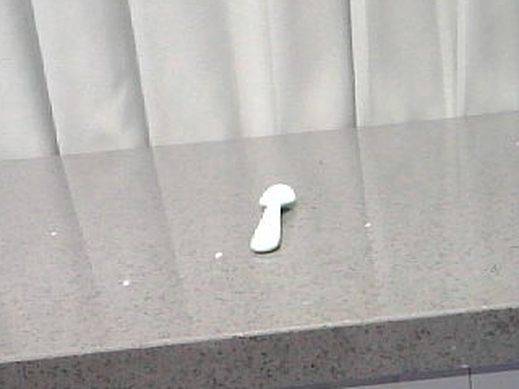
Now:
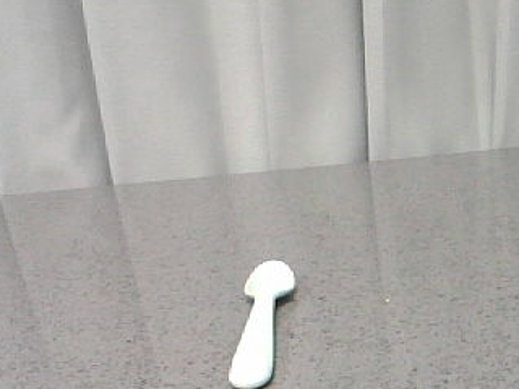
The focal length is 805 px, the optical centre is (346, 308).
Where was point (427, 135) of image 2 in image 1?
[403, 107]
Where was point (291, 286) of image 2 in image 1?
[292, 199]
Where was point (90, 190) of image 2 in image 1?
[132, 150]
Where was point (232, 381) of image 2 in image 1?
[253, 248]
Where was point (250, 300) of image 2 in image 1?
[263, 207]
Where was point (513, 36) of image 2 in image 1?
[470, 26]
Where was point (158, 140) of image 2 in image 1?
[187, 111]
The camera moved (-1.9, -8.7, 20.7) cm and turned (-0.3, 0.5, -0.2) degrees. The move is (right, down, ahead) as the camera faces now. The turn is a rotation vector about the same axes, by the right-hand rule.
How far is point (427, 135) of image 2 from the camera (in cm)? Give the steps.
Same point in image 1: (403, 107)
Lens distortion: small
Corrected for the turn = (403, 107) rotated by (0.3, -0.5, 0.2) degrees = (397, 103)
Shift in y = 103 − 135 = -32 px
Pixels from centre = 103 − 308 = -205 px
Depth = (focal length × move down − pixels from centre × move ahead) / shift = (805 × (-8.7) − (-205) × 20.7) / (-32) = (-7003.5 − (-4243.5)) / (-32) = -2760 / (-32) = 86.2 cm
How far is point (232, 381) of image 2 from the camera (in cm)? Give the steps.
Same point in image 1: (253, 248)
Lens distortion: small
Corrected for the turn = (253, 248) rotated by (0.3, -0.5, 0.2) degrees = (246, 243)
Shift in y = 243 − 381 = -138 px
Pixels from centre = 243 − 308 = -65 px
Depth = (focal length × move down − pixels from centre × move ahead) / shift = (805 × (-8.7) − (-65) × 20.7) / (-138) = (-7003.5 − (-1345.5)) / (-138) = -5658 / (-138) = 41.0 cm
